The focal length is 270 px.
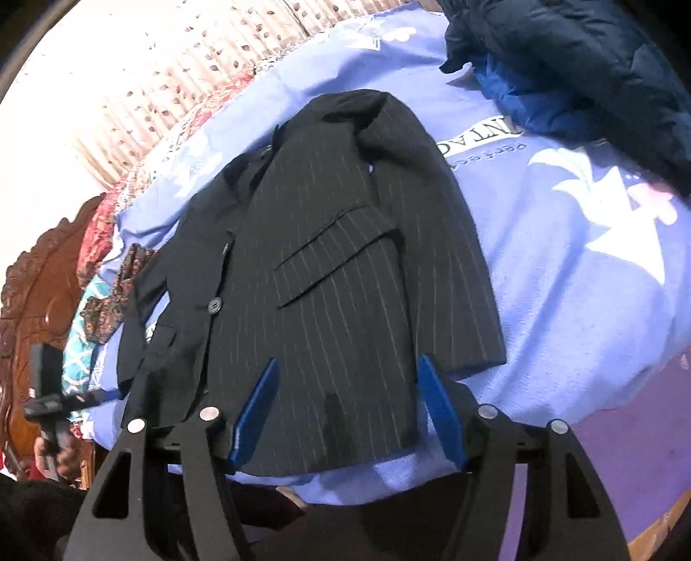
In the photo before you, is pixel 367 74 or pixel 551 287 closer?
pixel 551 287

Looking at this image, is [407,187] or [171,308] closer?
[407,187]

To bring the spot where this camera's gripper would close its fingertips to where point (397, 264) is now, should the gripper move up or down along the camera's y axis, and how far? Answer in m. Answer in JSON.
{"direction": "up", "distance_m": 0.056}

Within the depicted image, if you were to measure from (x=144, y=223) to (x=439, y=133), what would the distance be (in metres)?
0.848

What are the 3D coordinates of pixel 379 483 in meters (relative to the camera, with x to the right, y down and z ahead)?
(0.021, 0.116, 0.132)

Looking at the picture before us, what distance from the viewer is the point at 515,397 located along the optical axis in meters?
0.113

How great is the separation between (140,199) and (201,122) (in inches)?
13.18

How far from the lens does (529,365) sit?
11.6 cm

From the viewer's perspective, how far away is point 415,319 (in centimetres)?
15.0

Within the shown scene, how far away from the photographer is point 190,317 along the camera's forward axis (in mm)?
285

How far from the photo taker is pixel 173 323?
295mm

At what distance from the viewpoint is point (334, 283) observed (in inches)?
7.02

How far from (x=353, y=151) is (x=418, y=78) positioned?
36.6 centimetres

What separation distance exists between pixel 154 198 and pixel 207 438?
876 millimetres

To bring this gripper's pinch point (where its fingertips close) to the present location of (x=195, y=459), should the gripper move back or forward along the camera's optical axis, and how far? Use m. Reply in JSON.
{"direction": "back", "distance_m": 0.077}

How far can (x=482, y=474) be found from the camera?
49 mm

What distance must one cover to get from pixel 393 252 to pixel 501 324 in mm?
82

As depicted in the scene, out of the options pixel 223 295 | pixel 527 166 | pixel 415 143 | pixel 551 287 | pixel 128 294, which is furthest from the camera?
pixel 128 294

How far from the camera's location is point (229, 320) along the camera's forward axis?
0.798 feet

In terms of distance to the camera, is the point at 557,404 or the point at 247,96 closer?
the point at 557,404

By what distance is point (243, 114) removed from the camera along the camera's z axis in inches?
20.82

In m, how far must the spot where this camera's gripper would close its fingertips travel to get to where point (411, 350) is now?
0.038

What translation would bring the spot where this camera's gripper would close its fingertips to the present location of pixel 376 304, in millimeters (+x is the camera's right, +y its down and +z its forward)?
(17, -30, 28)

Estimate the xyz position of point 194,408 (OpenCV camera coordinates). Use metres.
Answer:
(-0.162, 0.122, 0.231)

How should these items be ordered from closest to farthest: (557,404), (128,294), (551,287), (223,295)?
(557,404) → (551,287) → (223,295) → (128,294)

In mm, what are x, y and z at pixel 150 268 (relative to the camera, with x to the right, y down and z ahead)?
(-419, -55, 456)

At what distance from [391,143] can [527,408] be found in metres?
0.251
